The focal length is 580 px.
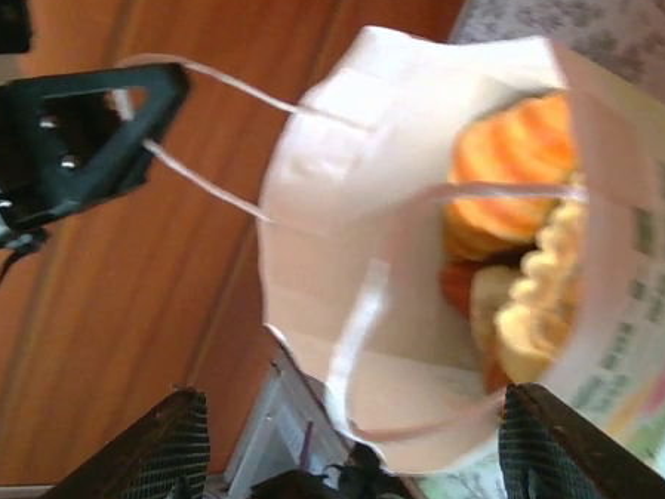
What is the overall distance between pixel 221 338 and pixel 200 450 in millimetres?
686

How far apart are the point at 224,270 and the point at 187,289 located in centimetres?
5.0

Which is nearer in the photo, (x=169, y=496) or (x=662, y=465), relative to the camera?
(x=169, y=496)

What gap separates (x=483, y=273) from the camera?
348mm

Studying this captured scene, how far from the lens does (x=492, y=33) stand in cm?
59.3

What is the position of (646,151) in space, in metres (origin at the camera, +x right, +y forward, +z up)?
(0.120, 0.215, 0.037)

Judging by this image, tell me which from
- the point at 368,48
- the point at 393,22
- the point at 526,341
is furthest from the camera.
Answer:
the point at 393,22

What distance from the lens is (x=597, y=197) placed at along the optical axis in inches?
7.20

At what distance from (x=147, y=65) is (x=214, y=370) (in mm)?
583

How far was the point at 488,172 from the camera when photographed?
12.90 inches

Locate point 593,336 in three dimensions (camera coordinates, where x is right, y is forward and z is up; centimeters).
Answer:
(8.8, 19.4, -2.9)

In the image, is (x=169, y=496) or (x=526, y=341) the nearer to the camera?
(x=169, y=496)

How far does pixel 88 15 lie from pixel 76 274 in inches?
10.67

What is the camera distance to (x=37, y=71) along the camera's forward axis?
527 millimetres

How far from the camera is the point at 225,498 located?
86.5 cm

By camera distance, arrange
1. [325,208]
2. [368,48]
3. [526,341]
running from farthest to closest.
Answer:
[325,208]
[368,48]
[526,341]

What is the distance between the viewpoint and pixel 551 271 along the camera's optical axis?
26.9 cm

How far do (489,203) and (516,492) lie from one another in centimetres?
25.2

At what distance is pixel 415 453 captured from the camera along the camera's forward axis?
21.7 centimetres

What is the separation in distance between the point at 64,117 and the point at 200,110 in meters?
0.35

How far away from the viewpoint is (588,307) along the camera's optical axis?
0.607ft

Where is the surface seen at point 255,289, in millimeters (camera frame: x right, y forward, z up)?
(-100, 757, -51)
